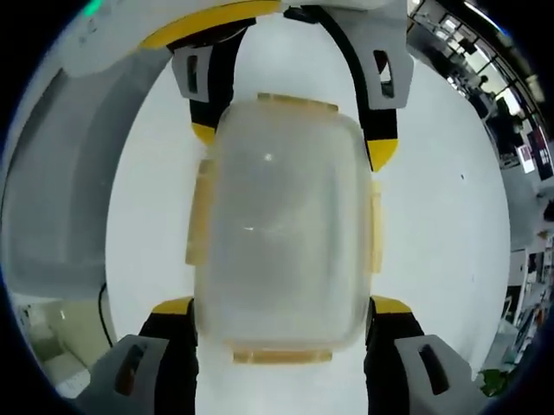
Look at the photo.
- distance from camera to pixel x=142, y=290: 0.14m
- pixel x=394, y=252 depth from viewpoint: 0.18m
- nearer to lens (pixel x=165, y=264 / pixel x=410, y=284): pixel x=165, y=264
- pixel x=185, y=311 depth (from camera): 0.07m
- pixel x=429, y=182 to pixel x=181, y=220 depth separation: 0.05m
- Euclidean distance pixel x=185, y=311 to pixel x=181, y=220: 0.11m
